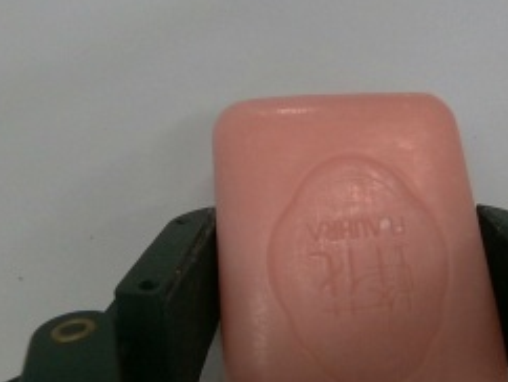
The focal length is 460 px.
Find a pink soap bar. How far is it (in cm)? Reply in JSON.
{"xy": [370, 376], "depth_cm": 7.2}
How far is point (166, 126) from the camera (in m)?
0.121
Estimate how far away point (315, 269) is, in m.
0.075
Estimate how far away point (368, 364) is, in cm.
7.2
